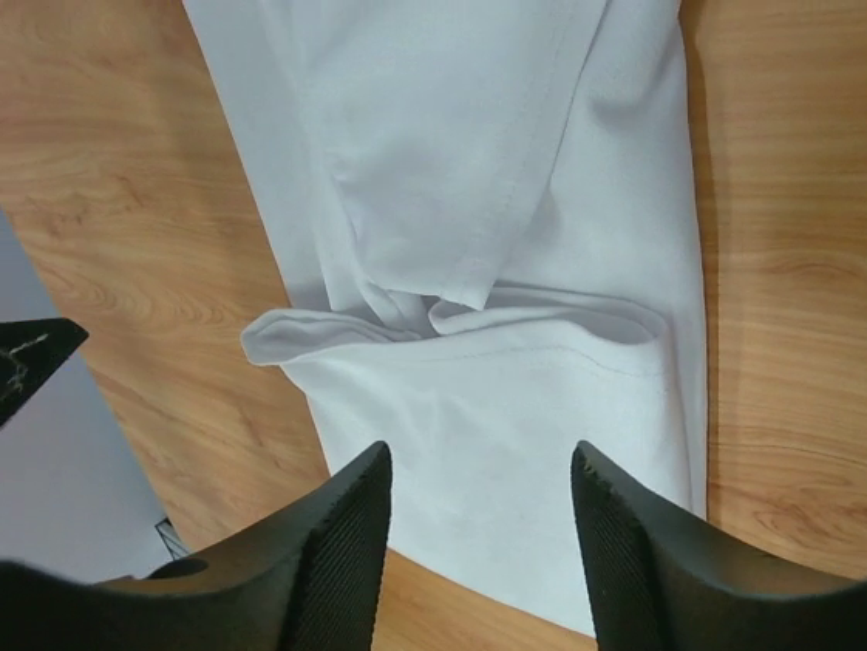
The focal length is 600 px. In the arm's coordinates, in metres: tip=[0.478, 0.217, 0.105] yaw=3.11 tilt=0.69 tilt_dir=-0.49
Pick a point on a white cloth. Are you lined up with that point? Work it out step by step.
White cloth: at (469, 166)
Going straight down, the gripper lands at: (607, 340)
Offset right in the image ≈ -0.055 m
Offset up in the image ≈ 0.047 m
Image right, in the arm's axes = (cos(yaw), sin(yaw)) = (cos(3.11), sin(3.11)) = (-1.000, 0.032)
Image up, in the arm's axes = (-sin(yaw), cos(yaw)) = (-0.032, -1.000)
Move = offset right × image right + offset up × image up = -0.055 × (-1.000, 0.032) + 0.047 × (-0.032, -1.000) = (0.053, -0.049) m
Goal = tip + move = (0.478, 0.217) + (0.053, -0.049) = (0.531, 0.168) m
Distance to move = √(0.053² + (-0.049)²) = 0.072 m
Lined up (within 0.02 m)? 0.072 ≥ 0.02, so no
